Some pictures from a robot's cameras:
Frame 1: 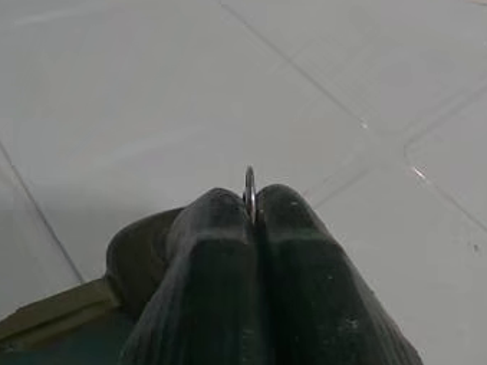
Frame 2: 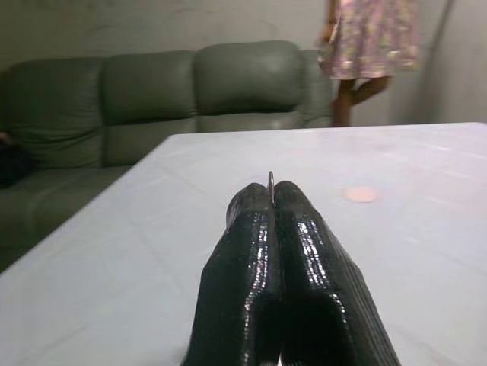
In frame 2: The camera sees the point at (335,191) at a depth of 42.9 cm.
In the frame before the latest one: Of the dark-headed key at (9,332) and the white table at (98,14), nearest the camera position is the dark-headed key.
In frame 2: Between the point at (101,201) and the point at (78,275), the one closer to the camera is the point at (78,275).
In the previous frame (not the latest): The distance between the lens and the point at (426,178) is 17.7 cm.
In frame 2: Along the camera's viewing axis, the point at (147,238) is 34.2 cm out.
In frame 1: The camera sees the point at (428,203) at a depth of 16.8 cm.
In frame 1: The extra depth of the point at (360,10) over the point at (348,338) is 19.9 cm.
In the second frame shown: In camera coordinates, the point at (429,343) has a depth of 20.0 cm.
